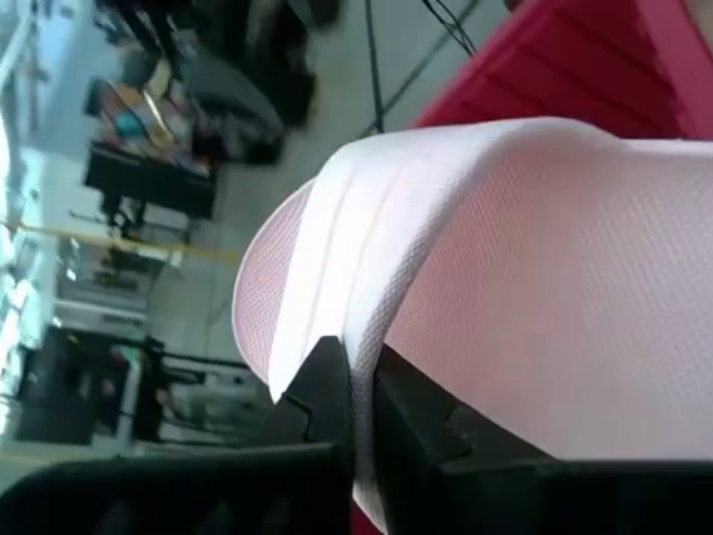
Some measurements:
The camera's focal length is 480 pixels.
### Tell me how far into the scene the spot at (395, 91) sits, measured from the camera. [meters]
around 2.88 meters

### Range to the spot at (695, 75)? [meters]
around 0.25 meters

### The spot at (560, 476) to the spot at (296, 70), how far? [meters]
around 0.24 meters

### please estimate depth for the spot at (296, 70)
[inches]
around 10 inches

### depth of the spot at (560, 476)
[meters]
around 0.04 meters

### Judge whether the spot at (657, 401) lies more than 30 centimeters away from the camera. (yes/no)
no

